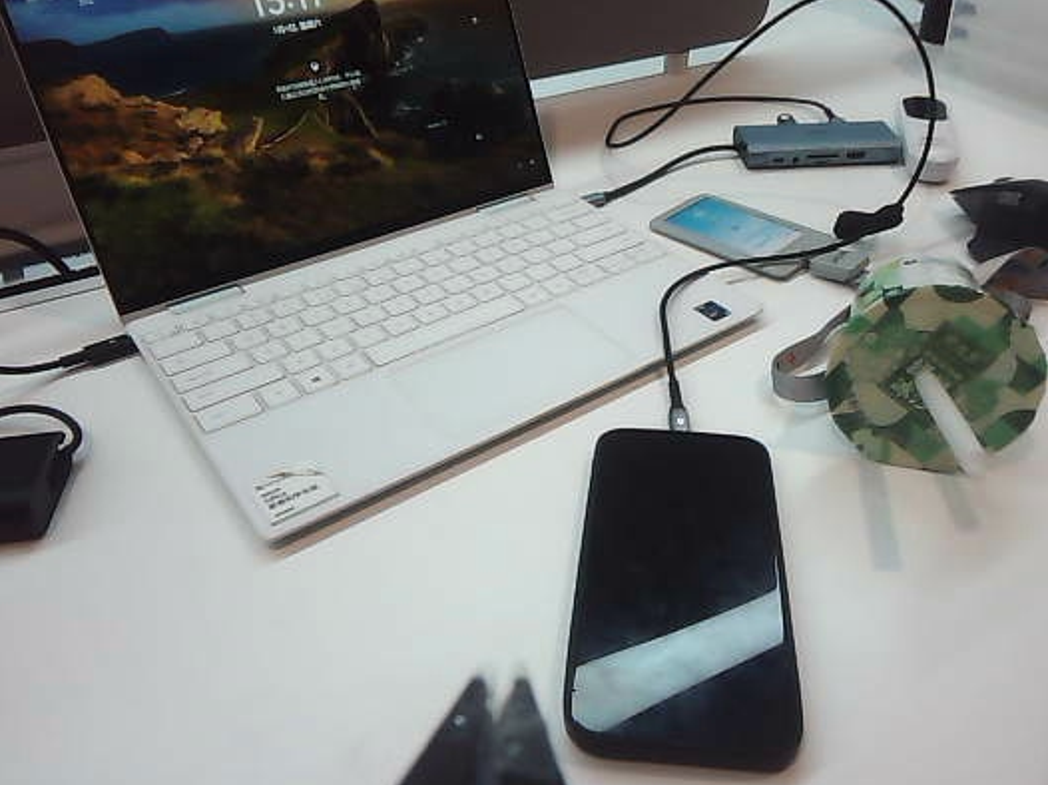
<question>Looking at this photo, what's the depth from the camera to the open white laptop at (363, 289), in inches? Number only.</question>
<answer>21.0</answer>
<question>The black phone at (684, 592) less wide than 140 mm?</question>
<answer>yes</answer>
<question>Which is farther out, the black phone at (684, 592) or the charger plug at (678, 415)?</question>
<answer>charger plug</answer>
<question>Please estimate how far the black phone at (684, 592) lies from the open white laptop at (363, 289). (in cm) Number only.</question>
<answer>28.3</answer>
